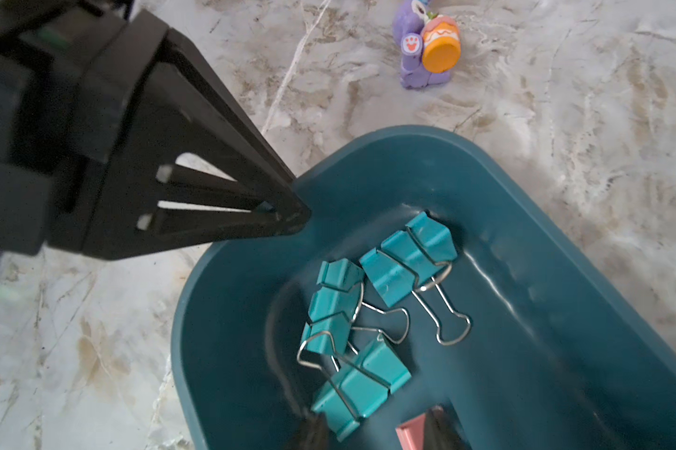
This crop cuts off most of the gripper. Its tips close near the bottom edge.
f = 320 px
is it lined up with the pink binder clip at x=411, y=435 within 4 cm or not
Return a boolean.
false

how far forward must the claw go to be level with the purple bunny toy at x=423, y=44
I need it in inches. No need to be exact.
7 in

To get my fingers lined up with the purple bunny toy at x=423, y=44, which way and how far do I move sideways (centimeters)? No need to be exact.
right: 3 cm

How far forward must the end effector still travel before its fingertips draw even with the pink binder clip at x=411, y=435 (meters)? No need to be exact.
0.04 m

